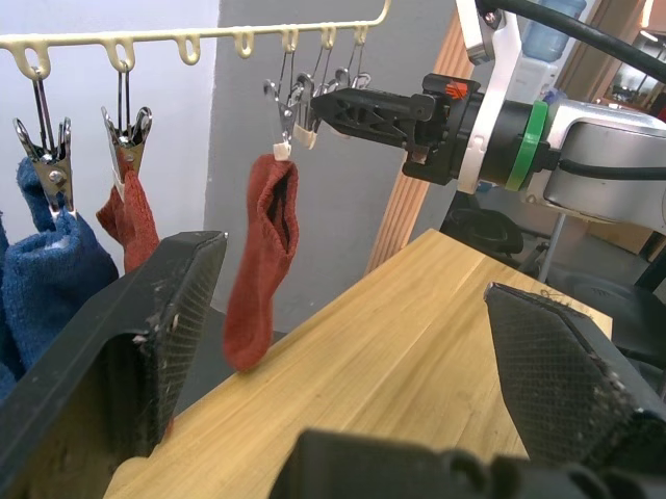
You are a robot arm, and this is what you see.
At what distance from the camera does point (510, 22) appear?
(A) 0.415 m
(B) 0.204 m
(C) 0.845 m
(B)
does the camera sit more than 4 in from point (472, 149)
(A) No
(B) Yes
(B)
